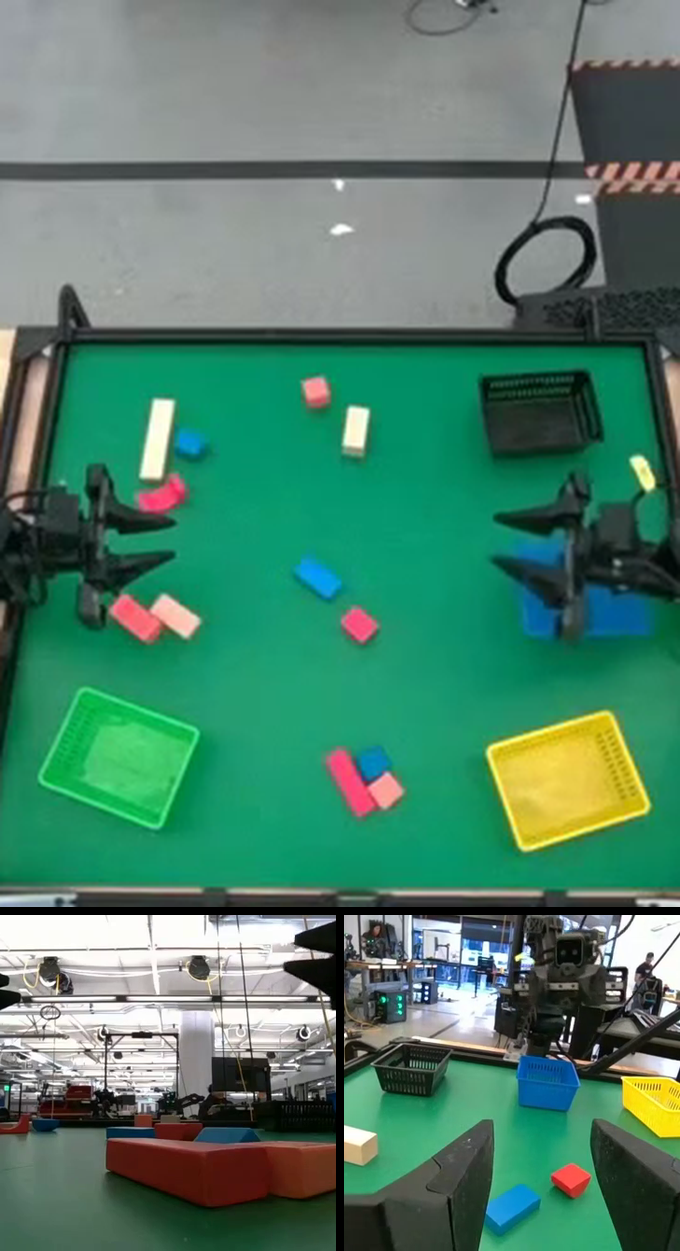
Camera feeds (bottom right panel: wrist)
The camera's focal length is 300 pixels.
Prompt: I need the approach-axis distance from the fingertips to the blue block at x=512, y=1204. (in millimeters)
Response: 150 millimeters

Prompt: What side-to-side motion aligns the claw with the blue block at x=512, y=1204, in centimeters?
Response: 1.3 centimeters left

